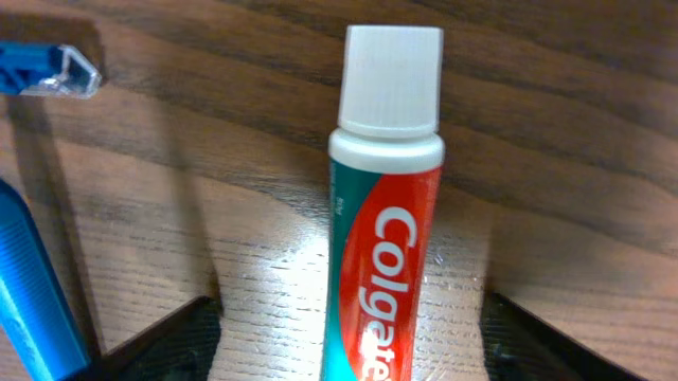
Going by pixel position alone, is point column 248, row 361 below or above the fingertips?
Below
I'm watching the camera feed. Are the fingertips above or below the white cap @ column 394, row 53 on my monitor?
Below
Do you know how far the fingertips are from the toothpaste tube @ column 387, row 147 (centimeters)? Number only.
5.6
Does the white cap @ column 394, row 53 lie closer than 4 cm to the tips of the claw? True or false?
False
